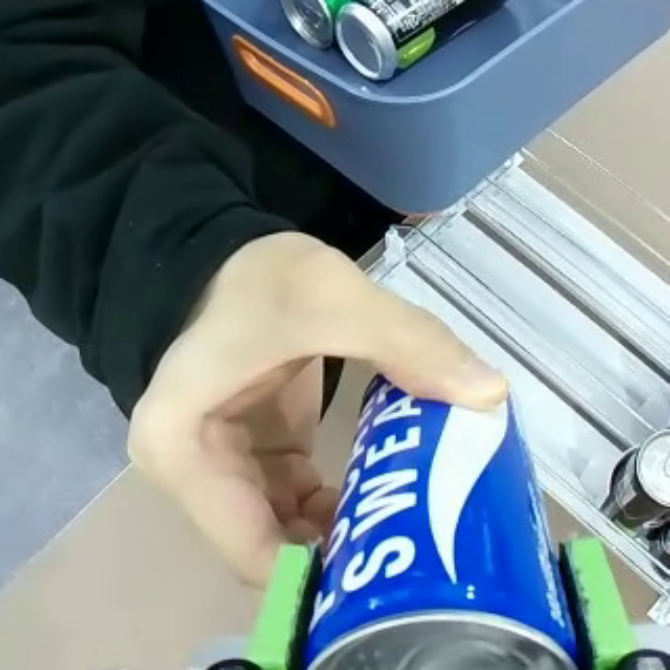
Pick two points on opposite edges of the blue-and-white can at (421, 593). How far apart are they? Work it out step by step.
True size ≈ 4.5 cm
Opposite edges: (324, 577), (570, 618)
Apparent size = √((570 - 324)² + (618 - 577)²) = 249 px
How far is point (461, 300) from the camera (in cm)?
63.6
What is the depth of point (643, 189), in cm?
68.7
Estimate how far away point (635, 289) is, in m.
0.642
